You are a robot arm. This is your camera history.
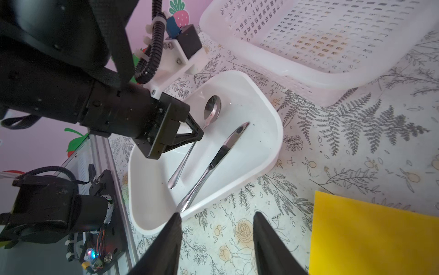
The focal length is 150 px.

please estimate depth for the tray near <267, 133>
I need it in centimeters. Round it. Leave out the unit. 24
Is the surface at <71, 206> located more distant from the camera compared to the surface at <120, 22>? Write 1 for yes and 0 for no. 1
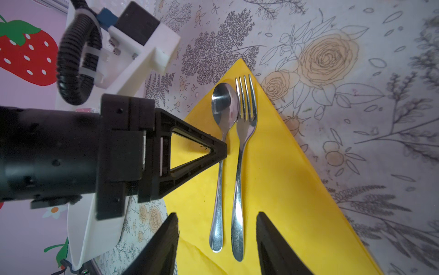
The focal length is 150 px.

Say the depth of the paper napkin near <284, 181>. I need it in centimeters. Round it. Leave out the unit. 13
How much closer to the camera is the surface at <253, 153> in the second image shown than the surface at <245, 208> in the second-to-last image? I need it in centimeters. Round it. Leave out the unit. 7
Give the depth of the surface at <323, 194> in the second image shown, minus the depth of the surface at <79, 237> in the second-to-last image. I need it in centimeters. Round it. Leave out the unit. -22
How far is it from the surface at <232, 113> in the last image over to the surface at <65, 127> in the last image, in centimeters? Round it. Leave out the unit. 13
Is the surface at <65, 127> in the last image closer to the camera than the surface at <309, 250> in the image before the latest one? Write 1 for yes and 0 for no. 1
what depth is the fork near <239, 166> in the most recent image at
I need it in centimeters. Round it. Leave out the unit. 15
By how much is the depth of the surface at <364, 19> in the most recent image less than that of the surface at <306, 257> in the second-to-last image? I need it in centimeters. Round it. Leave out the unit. 6
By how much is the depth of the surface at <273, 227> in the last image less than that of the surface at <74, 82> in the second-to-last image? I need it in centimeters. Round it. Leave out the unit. 4
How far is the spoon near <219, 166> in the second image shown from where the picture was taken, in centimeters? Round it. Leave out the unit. 17
